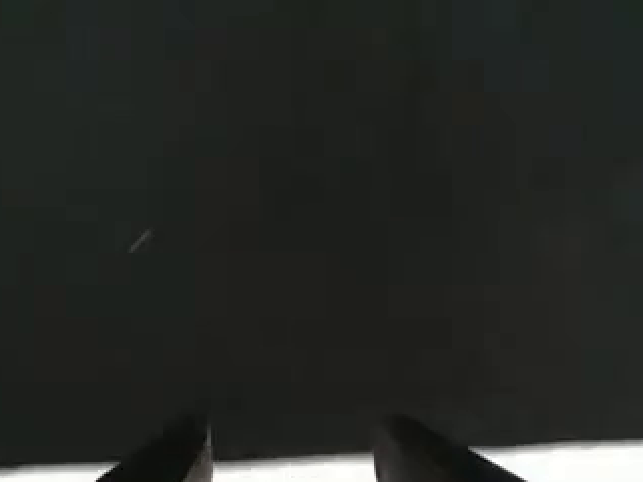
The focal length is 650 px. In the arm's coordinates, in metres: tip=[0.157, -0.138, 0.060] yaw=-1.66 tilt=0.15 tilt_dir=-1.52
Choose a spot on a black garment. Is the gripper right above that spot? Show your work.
Black garment: at (388, 187)
Spot straight below the gripper: (231, 316)
Offset right in the image: about 0.041 m
Offset up in the image: about 0.034 m
Image right, in the arm's axes = (cos(yaw), sin(yaw)) = (cos(-1.66), sin(-1.66)) = (-0.089, -0.996)
Image up, in the arm's axes = (-sin(yaw), cos(yaw)) = (0.996, -0.089)
Move = offset right * image right + offset up * image up = 0.041 * (-0.089, -0.996) + 0.034 * (0.996, -0.089) = (0.030, -0.044) m
Target = tip + move = (0.157, -0.138) + (0.030, -0.044) = (0.187, -0.182) m
Length of the move = sqrt(0.030^2 + (-0.044)^2) = 0.053 m
Lined up (within 0.02 m)? 0.053 >= 0.02, so no
